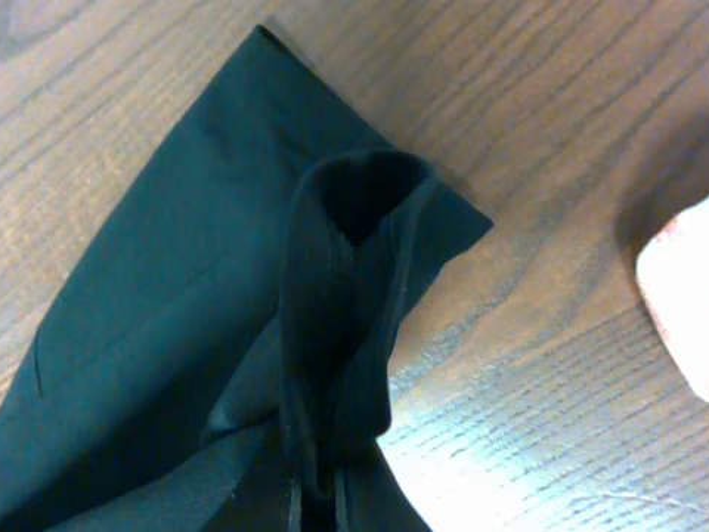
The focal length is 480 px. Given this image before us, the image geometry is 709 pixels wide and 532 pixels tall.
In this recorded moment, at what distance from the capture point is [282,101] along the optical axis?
0.20 metres

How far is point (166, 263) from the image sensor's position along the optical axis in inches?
8.12

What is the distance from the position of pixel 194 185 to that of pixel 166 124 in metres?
0.03

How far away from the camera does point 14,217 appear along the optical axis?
231 mm

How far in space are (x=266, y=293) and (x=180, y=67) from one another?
0.356 ft

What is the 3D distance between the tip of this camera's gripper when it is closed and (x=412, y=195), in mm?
104

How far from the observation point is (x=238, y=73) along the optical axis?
0.653 feet

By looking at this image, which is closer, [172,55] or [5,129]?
[172,55]

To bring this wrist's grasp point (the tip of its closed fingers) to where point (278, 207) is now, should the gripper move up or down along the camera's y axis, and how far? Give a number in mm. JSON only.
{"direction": "up", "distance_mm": 58}

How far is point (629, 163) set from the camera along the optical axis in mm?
167

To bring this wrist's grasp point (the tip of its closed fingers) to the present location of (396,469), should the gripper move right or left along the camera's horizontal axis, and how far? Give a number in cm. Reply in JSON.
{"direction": "right", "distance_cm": 2.3}

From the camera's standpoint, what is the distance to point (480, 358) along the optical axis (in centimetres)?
18.0

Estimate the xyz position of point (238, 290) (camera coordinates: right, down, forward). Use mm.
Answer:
(-49, 10, 198)

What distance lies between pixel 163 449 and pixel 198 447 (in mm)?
18

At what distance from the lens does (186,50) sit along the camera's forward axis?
0.678 feet

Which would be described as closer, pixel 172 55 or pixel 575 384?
pixel 575 384

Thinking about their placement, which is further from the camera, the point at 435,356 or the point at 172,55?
the point at 172,55

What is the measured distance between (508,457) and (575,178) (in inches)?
4.03

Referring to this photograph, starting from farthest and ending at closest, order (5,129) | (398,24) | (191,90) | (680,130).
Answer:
(5,129) > (191,90) > (398,24) > (680,130)

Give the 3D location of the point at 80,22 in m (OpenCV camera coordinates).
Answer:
(-0.132, -0.117, 0.220)

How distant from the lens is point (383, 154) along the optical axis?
18.1cm

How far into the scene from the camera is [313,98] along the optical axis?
19.2cm

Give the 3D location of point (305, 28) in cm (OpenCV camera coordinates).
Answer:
(-2.1, -9.7, 19.4)

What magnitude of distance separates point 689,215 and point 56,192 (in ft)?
0.84

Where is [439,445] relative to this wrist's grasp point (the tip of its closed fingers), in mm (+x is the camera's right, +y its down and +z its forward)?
(38, 33, 89)

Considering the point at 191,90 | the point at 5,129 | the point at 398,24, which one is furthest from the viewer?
the point at 5,129
